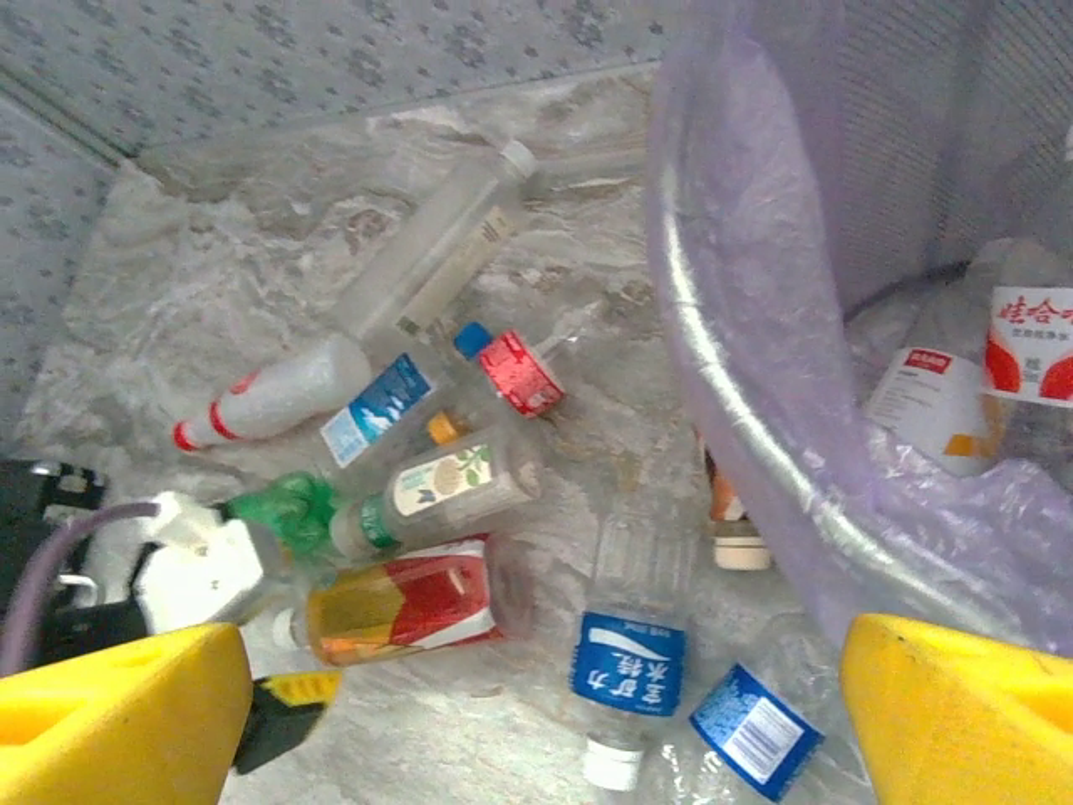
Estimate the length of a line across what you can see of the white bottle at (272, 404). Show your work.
Physical size ~ 5.4 cm
Endpoints: (257, 370), (284, 430)
Size in pixels = sqrt((284 - 257)**2 + (430 - 370)**2) = 66 px
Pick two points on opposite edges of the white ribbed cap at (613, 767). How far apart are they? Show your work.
Physical size ~ 3.0 cm
Endpoints: (584, 760), (638, 773)
Size in pixels = sqrt((638 - 584)**2 + (773 - 760)**2) = 56 px
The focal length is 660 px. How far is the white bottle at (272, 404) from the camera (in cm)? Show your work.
Distance from the camera = focal length * physical size / size in pixels = 660 * 5.4 / 66 = 54.0 cm
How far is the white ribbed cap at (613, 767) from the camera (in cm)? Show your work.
Distance from the camera = focal length * physical size / size in pixels = 660 * 3.0 / 56 = 35.4 cm
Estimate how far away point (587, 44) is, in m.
0.571
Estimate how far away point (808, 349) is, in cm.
16.4
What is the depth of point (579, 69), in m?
0.587
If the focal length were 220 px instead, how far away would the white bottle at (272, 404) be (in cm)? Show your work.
Distance from the camera = focal length * physical size / size in pixels = 220 * 5.4 / 66 = 18.0 cm
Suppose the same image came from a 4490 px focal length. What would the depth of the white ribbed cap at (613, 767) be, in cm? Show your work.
Distance from the camera = focal length * physical size / size in pixels = 4490 * 3.0 / 56 = 240.5 cm
